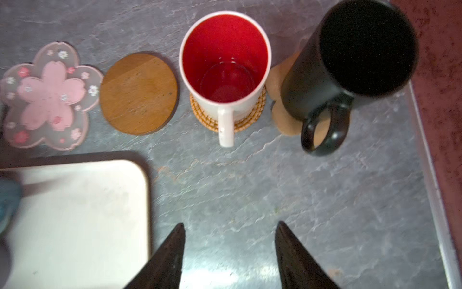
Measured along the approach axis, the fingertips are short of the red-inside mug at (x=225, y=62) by one hundred eighty-three millimetres.
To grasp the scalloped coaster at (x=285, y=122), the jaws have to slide right.
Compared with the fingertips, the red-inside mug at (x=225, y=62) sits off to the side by six millimetres left.
